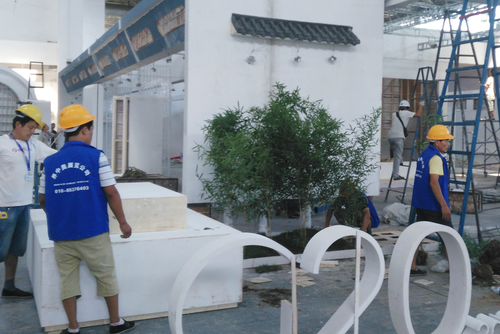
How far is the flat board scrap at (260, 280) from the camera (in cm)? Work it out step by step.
Endpoints: (245, 279), (272, 280)
Actual size ~ 28.6 cm
Apparent size = sqrt((272 - 245)**2 + (280 - 279)**2) = 27 px
Focal length ~ 550 px
Depth = focal length * actual size / apparent size = 550 * 28.6 / 27 = 582.6 cm
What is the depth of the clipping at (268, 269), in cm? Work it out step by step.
Endpoints: (254, 270), (282, 266)
Actual size ~ 31.2 cm
Apparent size = sqrt((282 - 254)**2 + (270 - 266)**2) = 28 px
Depth = focal length * actual size / apparent size = 550 * 31.2 / 28 = 612.9 cm
